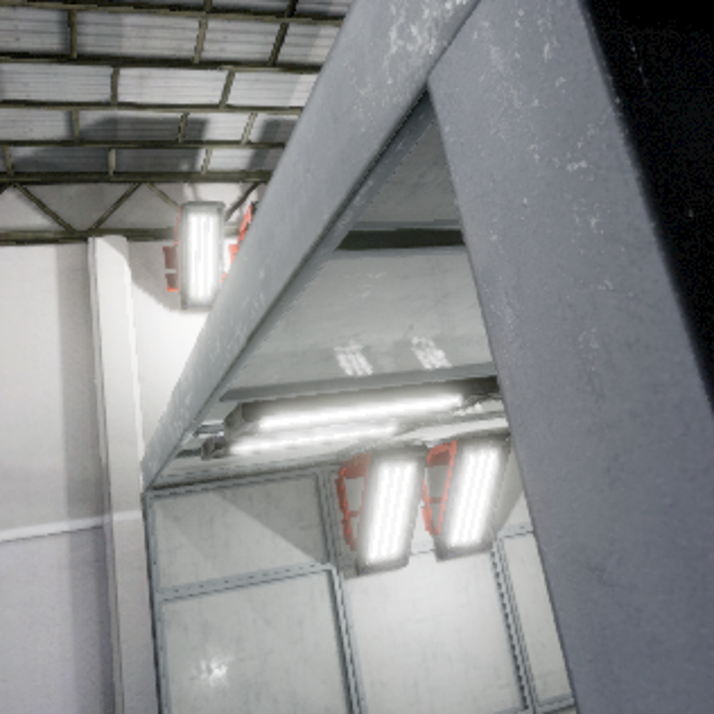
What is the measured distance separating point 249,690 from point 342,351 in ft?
19.1

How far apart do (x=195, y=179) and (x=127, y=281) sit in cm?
208

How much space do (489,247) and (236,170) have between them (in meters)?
11.0

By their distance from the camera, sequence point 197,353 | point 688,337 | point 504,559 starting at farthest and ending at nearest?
point 504,559
point 197,353
point 688,337

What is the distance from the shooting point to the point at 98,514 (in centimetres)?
954

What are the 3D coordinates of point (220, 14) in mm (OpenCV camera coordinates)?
(-1540, -3850, 7655)

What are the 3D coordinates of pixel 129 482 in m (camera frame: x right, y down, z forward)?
(-3.00, 1.59, 9.54)

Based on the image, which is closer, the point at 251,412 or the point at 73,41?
the point at 251,412

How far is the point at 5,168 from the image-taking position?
1007cm

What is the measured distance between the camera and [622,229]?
742 millimetres

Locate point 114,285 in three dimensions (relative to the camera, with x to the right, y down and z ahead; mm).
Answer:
(-3490, -1053, 10086)

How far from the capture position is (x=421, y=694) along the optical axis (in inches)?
327

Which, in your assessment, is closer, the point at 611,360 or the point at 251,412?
the point at 611,360

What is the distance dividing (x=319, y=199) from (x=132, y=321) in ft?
29.6

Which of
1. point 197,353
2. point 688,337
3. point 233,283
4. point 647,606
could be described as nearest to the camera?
point 688,337

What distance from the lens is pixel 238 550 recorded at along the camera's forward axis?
801 centimetres

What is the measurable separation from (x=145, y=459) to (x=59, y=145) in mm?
5041

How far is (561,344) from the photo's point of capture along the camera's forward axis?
2.81 ft

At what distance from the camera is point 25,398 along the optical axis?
9.56 metres

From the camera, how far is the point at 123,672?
29.6 feet

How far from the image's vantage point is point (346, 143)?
145 centimetres

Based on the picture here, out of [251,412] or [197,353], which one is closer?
[197,353]

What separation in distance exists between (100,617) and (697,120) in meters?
9.82
